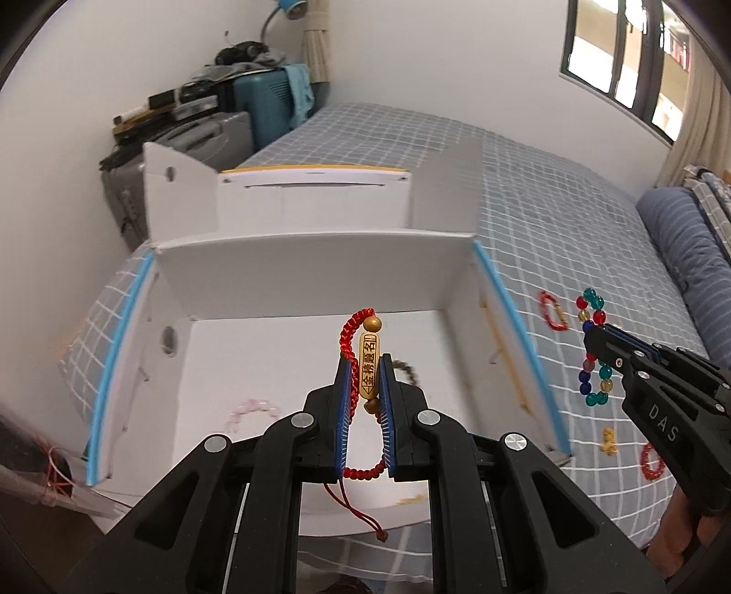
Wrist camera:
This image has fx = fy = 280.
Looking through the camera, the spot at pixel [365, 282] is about 0.301 m away.
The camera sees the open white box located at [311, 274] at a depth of 0.281 m.
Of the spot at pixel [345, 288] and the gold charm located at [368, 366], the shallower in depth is the gold charm located at [368, 366].
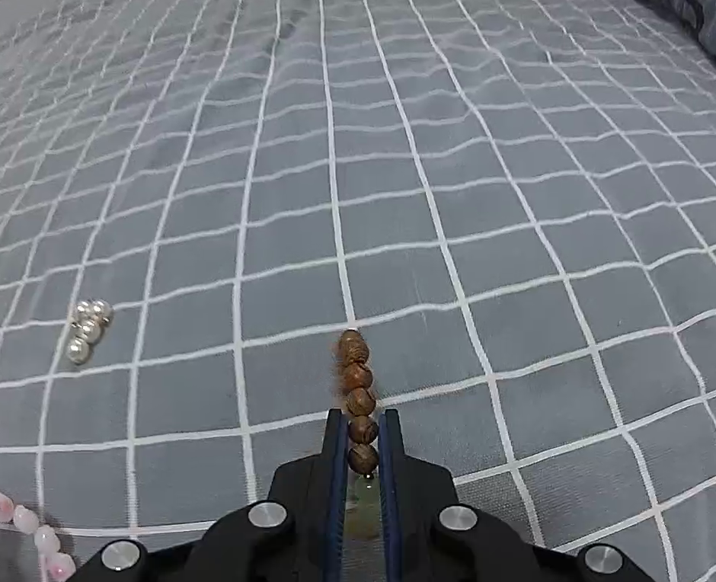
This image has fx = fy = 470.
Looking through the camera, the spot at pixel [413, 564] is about 0.069 m away.
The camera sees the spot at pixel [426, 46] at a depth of 0.364 m.
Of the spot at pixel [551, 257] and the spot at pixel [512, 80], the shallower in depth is the spot at pixel [551, 257].
